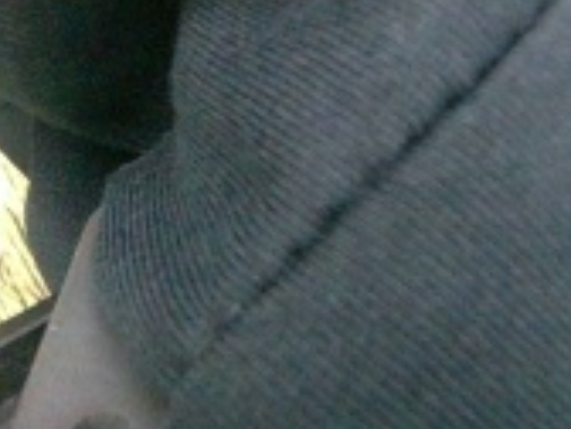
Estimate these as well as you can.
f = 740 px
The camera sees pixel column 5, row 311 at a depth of 199 mm.
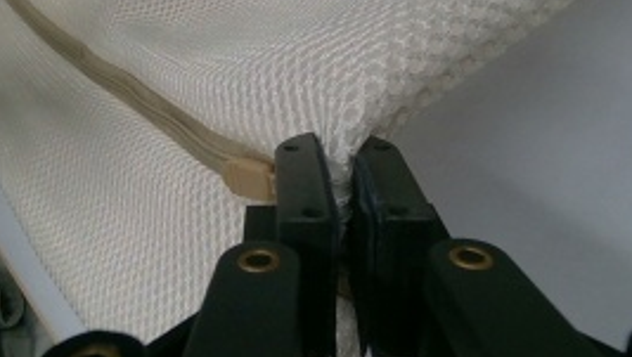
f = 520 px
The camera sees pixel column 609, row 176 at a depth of 174 mm.
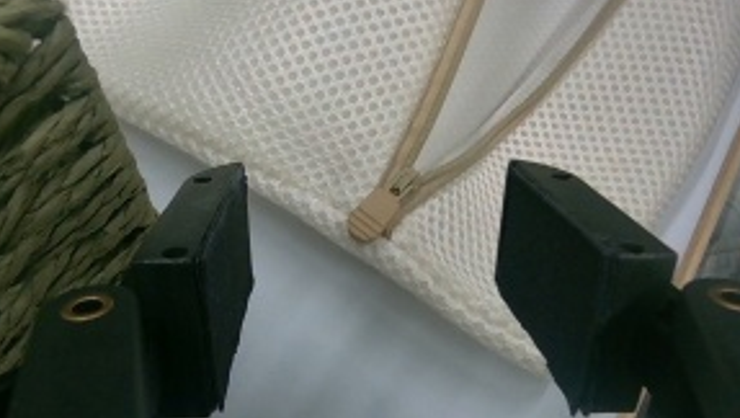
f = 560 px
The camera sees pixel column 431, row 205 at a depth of 184 mm.
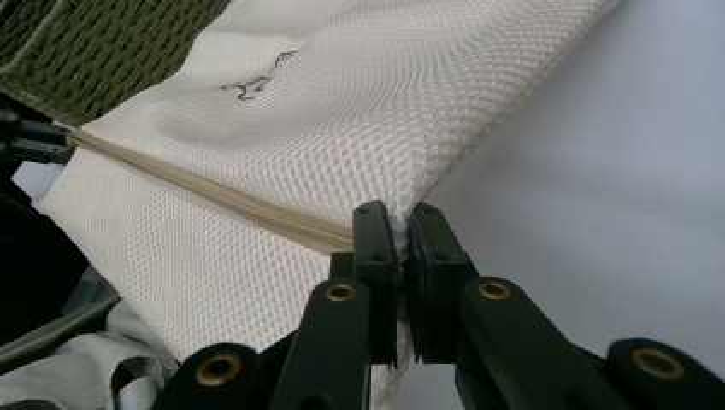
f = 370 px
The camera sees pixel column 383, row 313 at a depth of 77 mm.
